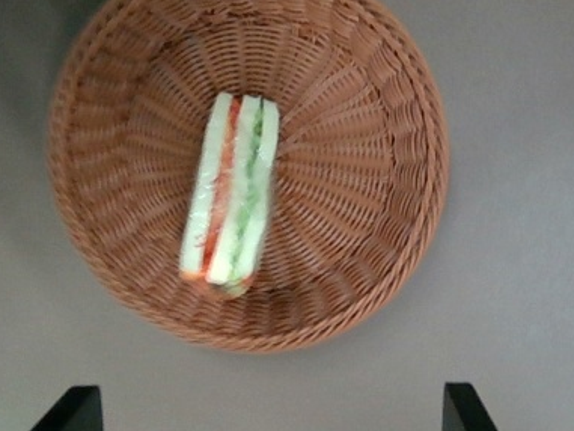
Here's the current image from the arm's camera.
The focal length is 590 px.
the point at (127, 296) depth (mm) = 463
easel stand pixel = No easel stand visible.
depth of the point at (531, 317) (mm) = 468
